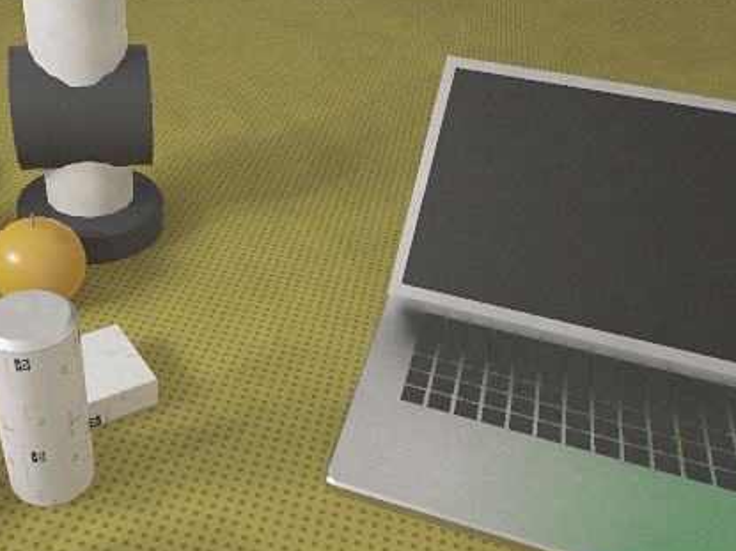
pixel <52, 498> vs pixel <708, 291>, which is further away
That's pixel <708, 291>.
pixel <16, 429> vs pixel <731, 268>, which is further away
That's pixel <731, 268>.
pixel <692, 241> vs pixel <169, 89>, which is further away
That's pixel <169, 89>.
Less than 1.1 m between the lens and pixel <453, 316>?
yes
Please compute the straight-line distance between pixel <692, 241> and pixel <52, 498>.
Estimated: 0.51 m.
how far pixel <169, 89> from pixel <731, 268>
About 0.70 m, straight-line.
